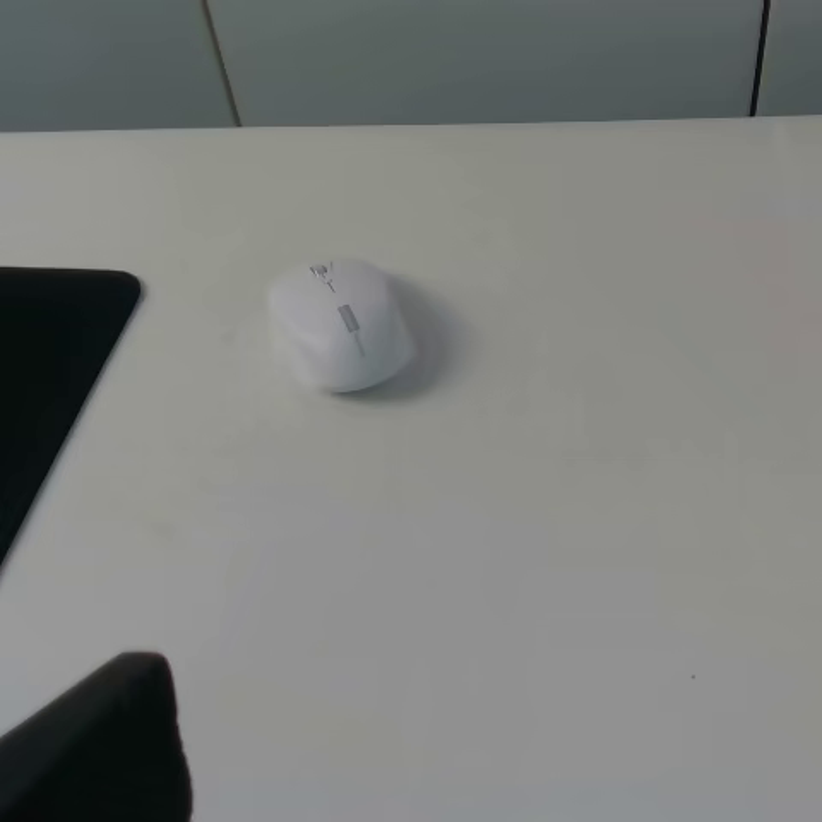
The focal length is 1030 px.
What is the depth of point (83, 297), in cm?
54.0
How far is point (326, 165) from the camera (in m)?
0.617
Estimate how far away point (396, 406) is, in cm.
48.2
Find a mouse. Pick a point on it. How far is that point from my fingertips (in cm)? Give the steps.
Where the fingertips would meet: pixel (584, 682), depth ≈ 12.0 cm
Mouse: pixel (339, 324), depth ≈ 47.2 cm
Ahead = object depth − fingertip depth = 47.2 − 12.0 = 35.2 cm
Right of the fingertips ≈ -9.8 cm
Down from the fingertips ≈ -7.3 cm
Straight-line distance = √(ahead² + right² + down²) = √(35.2² + (-9.8)² + (-7.3)²) = 37.3 cm
